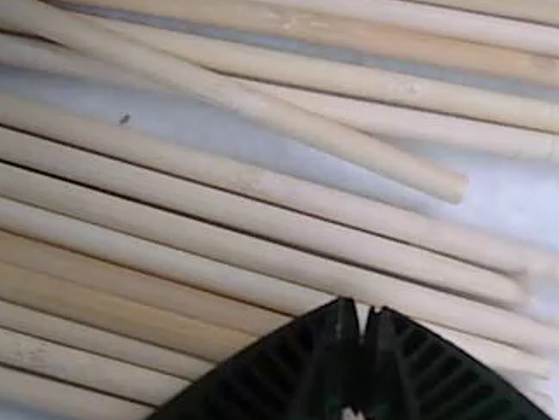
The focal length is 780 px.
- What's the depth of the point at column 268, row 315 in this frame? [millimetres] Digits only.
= 157
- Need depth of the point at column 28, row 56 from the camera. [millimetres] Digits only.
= 163
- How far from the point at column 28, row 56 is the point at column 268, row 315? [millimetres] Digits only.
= 70
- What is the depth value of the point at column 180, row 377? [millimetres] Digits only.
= 156
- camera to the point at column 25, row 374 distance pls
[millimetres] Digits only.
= 159
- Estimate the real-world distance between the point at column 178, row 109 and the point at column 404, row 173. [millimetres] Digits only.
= 48
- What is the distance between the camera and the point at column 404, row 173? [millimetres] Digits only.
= 152
